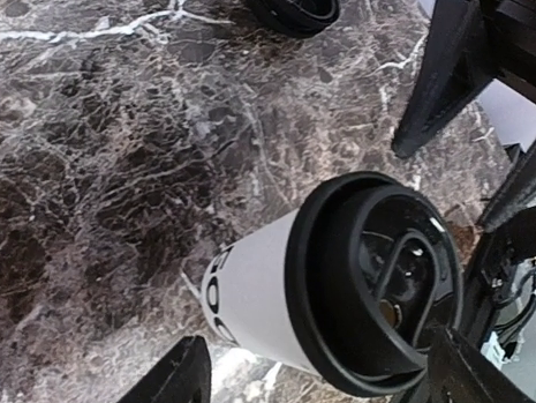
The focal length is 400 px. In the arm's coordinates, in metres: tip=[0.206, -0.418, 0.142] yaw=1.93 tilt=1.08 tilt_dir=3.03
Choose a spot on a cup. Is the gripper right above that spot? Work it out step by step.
Cup: at (258, 293)
Going straight down, the gripper lands at: (161, 338)
Gap right in the image ≈ 0.012 m
Gap up in the image ≈ 0.021 m
Image right, in the arm's axes = (cos(yaw), sin(yaw)) = (cos(1.93), sin(1.93)) = (-0.352, 0.936)
Image up, in the arm's axes = (-sin(yaw), cos(yaw)) = (-0.936, -0.352)
Move = gap right × image right + gap up × image up = 0.012 × (-0.352, 0.936) + 0.021 × (-0.936, -0.352) = (-0.024, 0.004) m
Target = tip + move = (0.206, -0.418) + (-0.024, 0.004) = (0.182, -0.414) m
Length of the move = √((-0.024)² + 0.004²) = 0.024 m
Lined up (within 0.02 m)? 0.024 ≥ 0.02, so no
